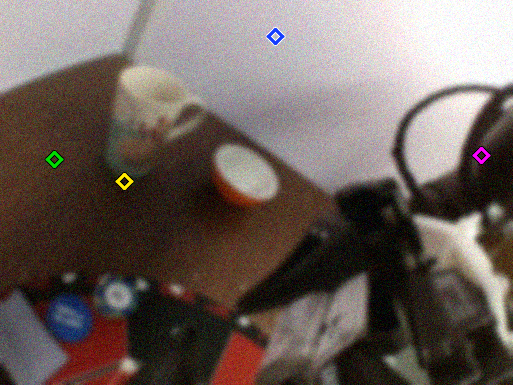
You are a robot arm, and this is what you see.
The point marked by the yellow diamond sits 0.349 meters from the camera.
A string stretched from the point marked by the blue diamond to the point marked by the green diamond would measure 0.500 meters.
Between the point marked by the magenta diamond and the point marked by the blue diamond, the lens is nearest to the point marked by the magenta diamond.
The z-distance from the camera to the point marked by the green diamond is 0.293 meters.
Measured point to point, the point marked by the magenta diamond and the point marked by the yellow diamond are 0.397 meters apart.
